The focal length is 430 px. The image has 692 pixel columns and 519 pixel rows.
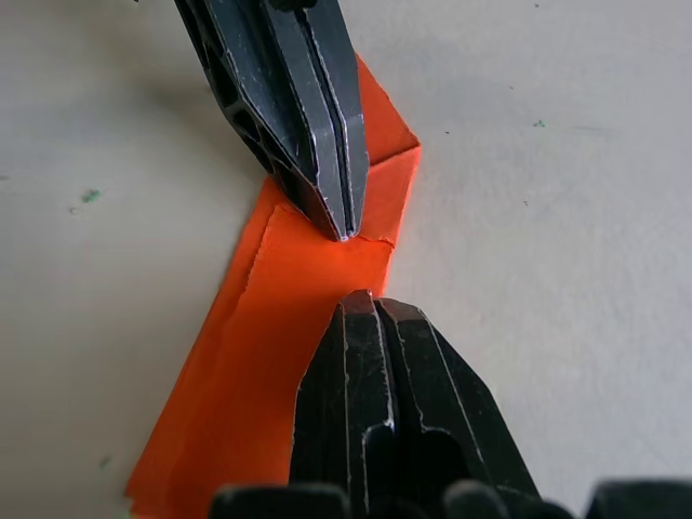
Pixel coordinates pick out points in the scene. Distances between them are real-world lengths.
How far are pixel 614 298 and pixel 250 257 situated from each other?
10.2 cm

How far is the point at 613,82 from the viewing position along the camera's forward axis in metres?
0.155

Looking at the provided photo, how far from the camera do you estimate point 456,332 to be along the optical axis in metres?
0.108

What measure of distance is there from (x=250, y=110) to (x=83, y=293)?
2.23 inches

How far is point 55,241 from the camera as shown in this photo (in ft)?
0.328

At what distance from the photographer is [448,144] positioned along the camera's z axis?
0.430 feet

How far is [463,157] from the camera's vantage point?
130mm

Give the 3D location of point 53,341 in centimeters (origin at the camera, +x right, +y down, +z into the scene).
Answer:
(-6.4, 1.8, 9.2)

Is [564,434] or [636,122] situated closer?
[564,434]

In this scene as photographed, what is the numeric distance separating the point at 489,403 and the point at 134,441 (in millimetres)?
71

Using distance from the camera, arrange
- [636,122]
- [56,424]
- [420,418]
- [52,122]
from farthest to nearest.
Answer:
1. [636,122]
2. [52,122]
3. [56,424]
4. [420,418]

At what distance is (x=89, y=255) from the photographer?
0.100 m

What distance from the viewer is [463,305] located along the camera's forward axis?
0.366 feet

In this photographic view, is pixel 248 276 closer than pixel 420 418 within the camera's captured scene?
No

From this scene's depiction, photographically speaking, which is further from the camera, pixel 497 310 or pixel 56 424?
pixel 497 310

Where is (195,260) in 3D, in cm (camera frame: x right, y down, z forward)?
(-3.8, 0.1, 10.4)

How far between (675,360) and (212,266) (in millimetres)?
127

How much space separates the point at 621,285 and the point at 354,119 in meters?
0.090

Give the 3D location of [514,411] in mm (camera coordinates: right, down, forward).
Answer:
(40, 37, 102)

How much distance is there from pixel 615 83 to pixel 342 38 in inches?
4.50

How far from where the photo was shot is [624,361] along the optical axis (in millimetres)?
112

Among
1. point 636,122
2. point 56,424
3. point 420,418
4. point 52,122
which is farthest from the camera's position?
point 636,122

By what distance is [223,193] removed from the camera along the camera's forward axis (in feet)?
0.372
